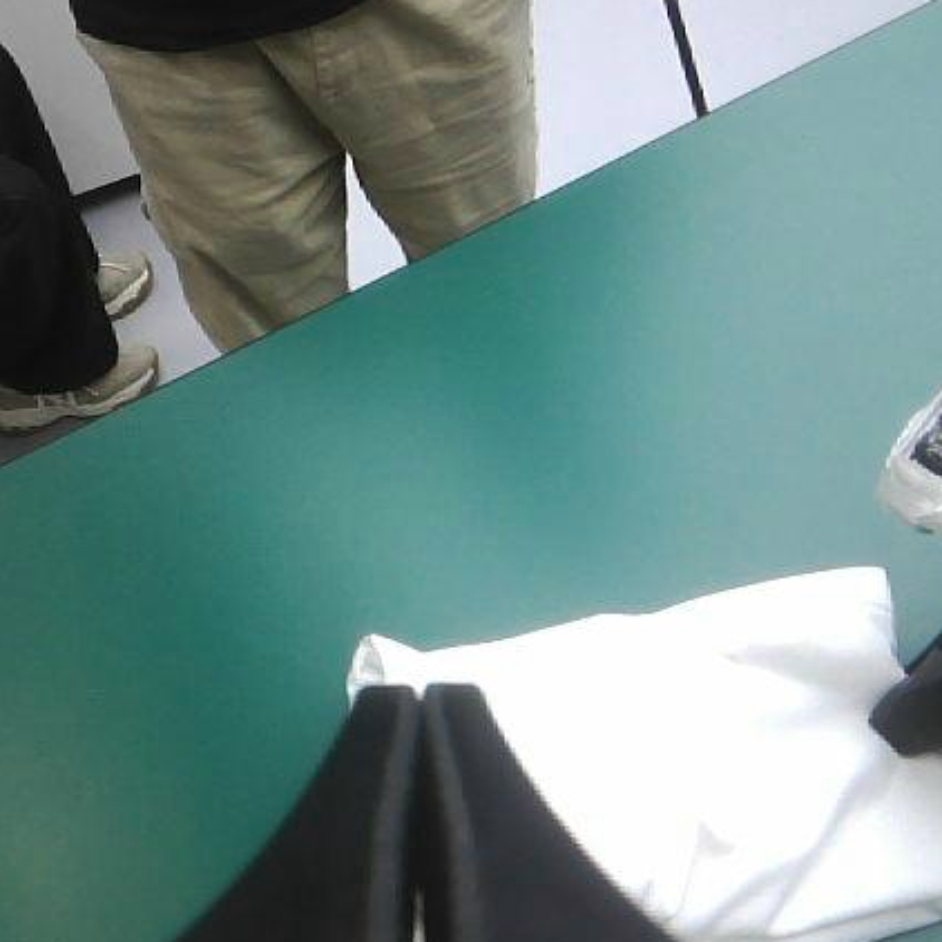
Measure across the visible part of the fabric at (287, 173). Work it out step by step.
Physical span ≈ 33.3 cm
Endpoints: (145, 196), (533, 135)
Span in the image = √((533 - 145)² + (196 - 135)²) = 393 px
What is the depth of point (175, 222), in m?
0.947
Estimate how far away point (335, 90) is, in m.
0.840
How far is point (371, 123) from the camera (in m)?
0.869
